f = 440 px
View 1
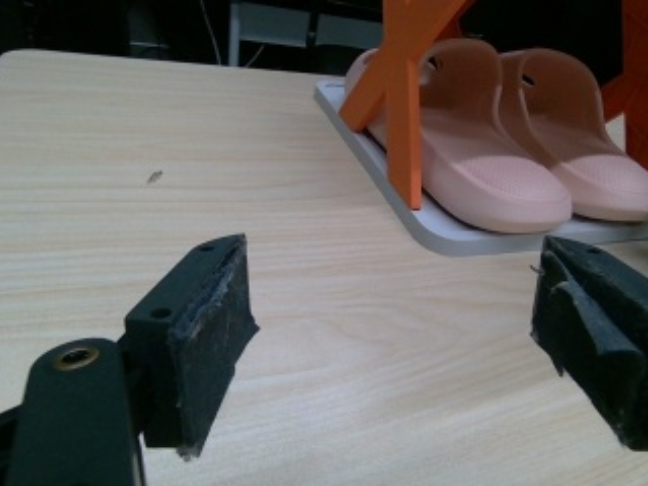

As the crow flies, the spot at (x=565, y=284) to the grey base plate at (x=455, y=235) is 7 in.
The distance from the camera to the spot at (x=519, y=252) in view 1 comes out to 11 in.
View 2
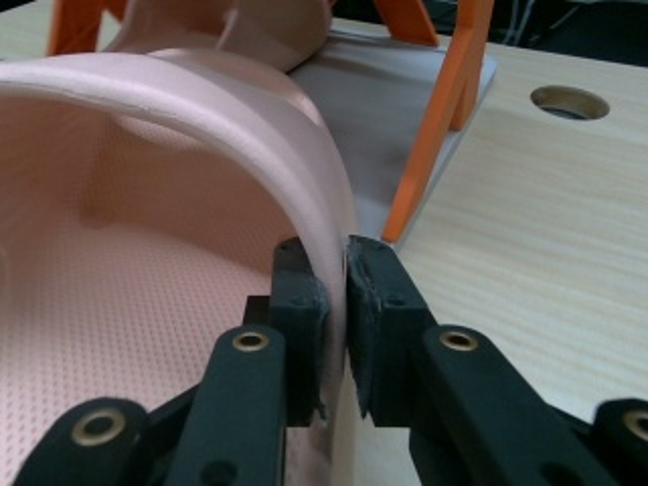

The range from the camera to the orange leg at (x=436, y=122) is 7 in.
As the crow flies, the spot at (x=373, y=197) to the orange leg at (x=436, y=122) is 2 in.
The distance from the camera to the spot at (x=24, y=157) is 4 in.
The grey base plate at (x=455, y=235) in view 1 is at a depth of 10 in.
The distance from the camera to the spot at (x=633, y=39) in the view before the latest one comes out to 14 in.
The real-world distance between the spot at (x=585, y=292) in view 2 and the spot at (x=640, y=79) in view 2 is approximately 9 in.
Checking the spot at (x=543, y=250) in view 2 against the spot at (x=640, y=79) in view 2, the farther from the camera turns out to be the spot at (x=640, y=79) in view 2.
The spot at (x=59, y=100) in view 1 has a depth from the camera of 13 in.
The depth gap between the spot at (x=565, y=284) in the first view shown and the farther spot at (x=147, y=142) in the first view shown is 9 in.
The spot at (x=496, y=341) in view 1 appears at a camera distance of 8 in.
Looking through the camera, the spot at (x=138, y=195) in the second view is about 6 in away.
